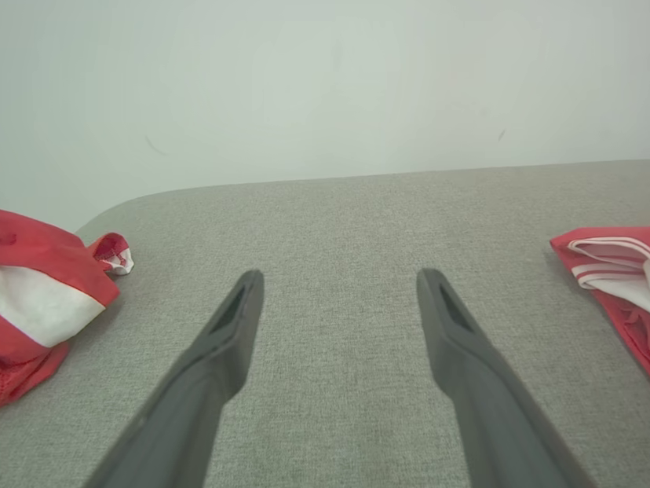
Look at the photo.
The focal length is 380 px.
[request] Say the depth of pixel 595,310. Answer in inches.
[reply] 9.5in.
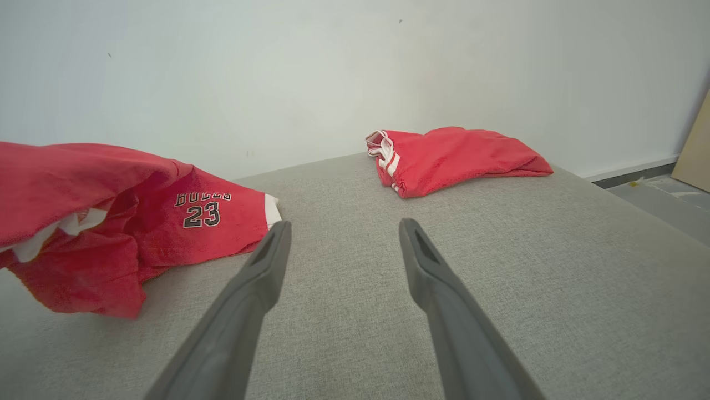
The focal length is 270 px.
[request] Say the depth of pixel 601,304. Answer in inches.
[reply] 7.3in.
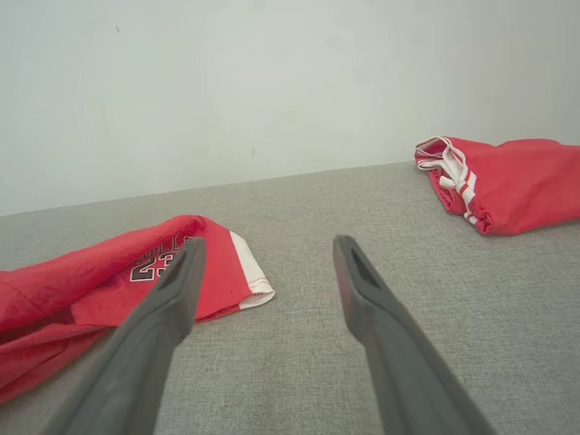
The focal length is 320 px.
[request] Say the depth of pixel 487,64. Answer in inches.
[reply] 21.7in.
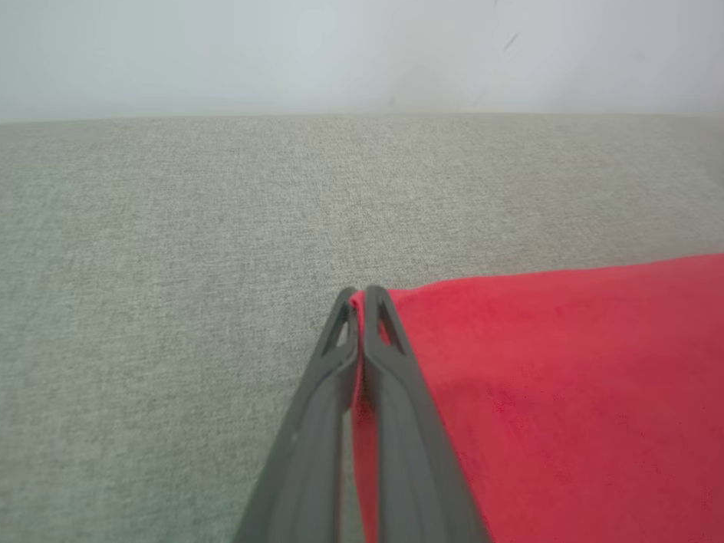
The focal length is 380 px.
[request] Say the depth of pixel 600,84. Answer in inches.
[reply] 17.9in.
